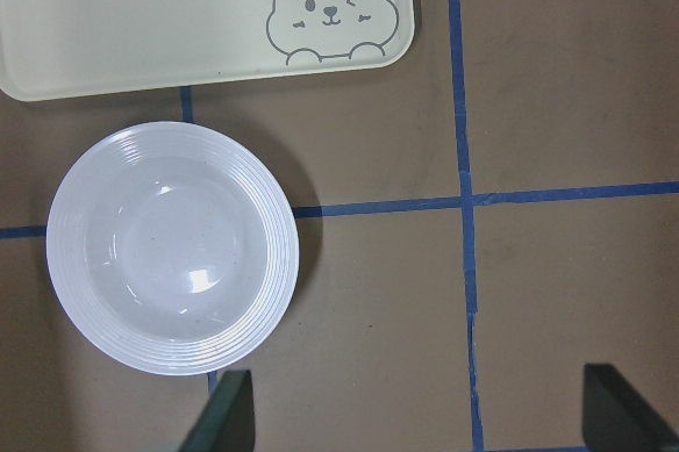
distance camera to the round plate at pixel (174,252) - 495mm
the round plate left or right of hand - left
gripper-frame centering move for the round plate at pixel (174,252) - left: 196mm, down: 43mm
